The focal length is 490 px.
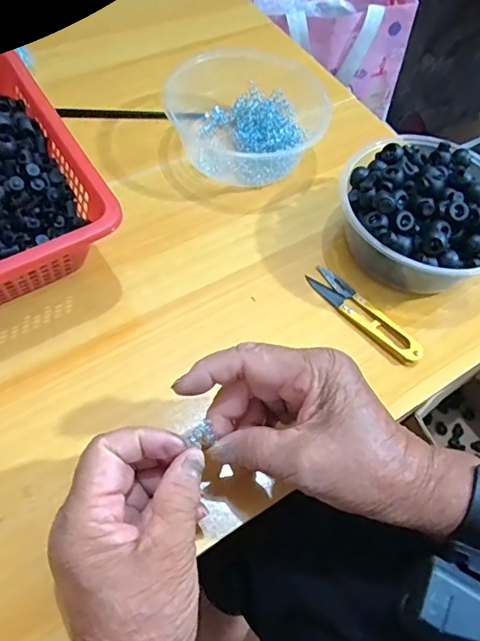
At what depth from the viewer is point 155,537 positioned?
0.23 meters

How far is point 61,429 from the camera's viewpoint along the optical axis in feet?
1.06

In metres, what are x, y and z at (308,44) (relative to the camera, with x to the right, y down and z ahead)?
(0.090, -0.360, 0.643)

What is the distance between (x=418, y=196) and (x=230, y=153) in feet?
0.58

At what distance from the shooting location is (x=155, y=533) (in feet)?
0.77

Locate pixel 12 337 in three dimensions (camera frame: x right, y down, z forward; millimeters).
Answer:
(-164, 12, 354)

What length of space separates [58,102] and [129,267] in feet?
0.70

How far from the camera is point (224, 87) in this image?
472 millimetres

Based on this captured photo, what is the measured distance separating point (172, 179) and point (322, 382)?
272 mm

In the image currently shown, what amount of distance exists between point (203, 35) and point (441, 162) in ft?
1.07

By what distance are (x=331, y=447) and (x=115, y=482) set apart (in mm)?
110

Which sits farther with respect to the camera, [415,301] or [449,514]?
[415,301]

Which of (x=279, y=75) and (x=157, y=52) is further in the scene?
(x=157, y=52)

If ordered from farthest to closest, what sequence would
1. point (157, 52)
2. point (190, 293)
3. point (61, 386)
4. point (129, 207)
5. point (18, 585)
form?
point (157, 52)
point (129, 207)
point (190, 293)
point (61, 386)
point (18, 585)

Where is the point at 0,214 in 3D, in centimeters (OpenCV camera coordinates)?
(-17.2, -7.6, 35.3)

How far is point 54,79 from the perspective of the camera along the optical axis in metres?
0.49

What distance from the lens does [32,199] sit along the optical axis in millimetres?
354

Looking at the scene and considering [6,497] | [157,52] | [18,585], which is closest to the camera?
[18,585]

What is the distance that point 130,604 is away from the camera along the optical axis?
216mm

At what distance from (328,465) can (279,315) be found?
16.0 centimetres

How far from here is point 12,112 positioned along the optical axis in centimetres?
37.1

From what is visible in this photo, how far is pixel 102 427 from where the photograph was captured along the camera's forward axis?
0.33 m

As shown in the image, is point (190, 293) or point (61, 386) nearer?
point (61, 386)
